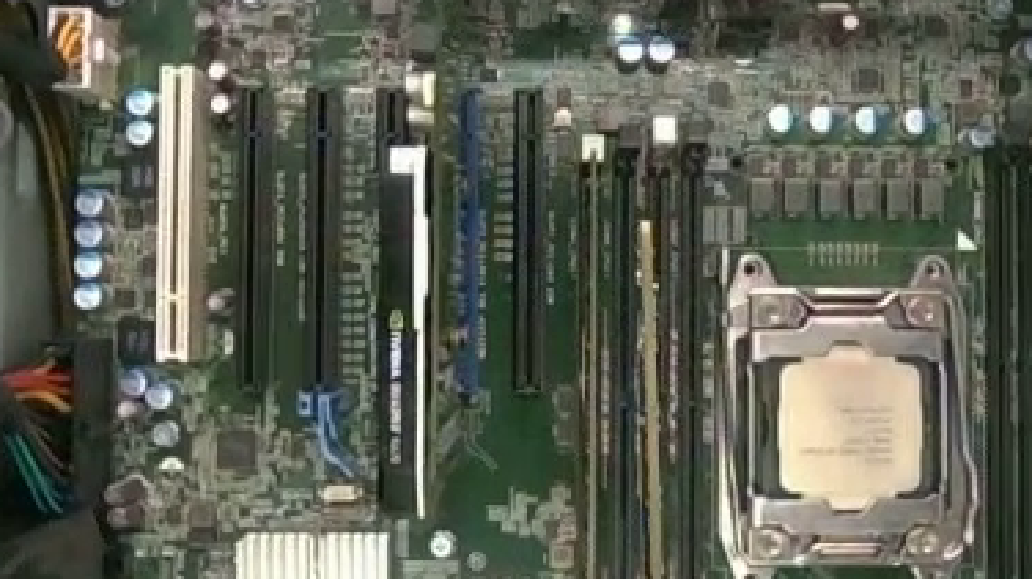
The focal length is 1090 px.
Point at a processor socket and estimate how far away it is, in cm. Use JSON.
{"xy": [843, 415], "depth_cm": 32.4}
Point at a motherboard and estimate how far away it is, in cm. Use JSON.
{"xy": [550, 300], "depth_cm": 32.8}
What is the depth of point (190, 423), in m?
0.323
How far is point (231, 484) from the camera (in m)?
0.323
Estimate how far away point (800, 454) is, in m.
0.323
